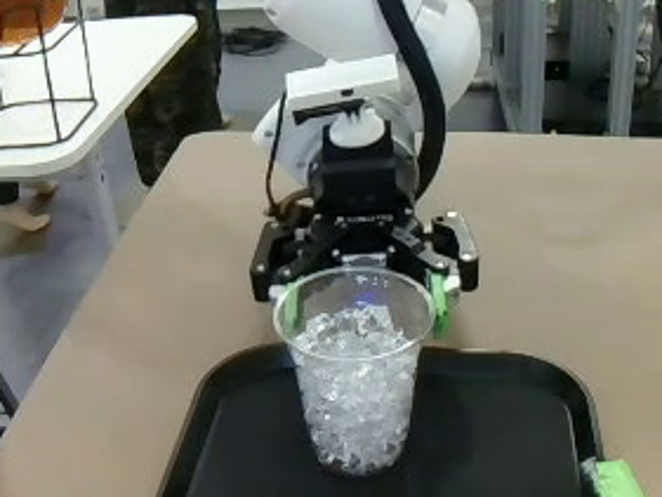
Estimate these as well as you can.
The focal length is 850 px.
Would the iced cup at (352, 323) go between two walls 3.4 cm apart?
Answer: No
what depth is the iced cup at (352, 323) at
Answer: ~50.1 cm
